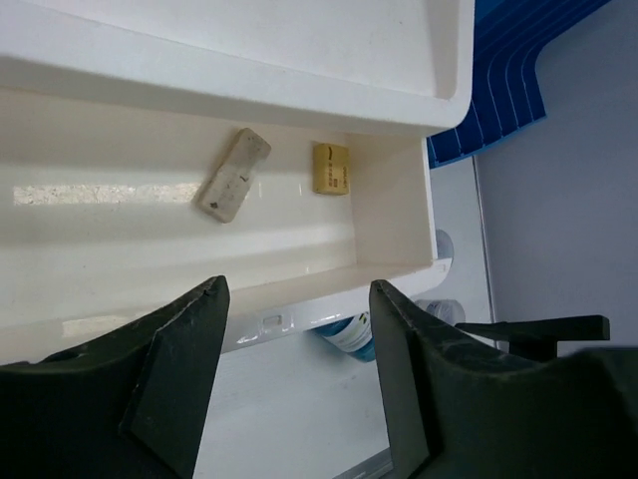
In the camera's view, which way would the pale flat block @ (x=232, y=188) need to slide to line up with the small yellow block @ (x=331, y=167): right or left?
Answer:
right
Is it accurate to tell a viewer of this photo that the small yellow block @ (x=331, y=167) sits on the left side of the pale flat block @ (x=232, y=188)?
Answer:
no
